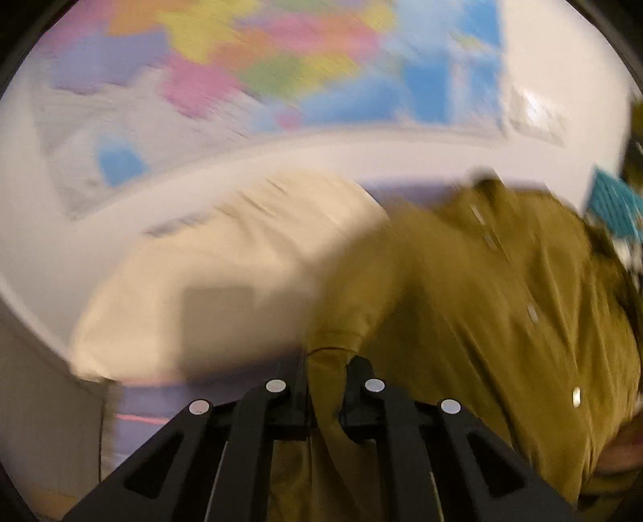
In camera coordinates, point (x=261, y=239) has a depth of 24 centimetres.
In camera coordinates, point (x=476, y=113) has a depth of 31 centimetres.
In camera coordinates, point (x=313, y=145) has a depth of 33 centimetres.
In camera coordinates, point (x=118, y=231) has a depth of 35 centimetres.
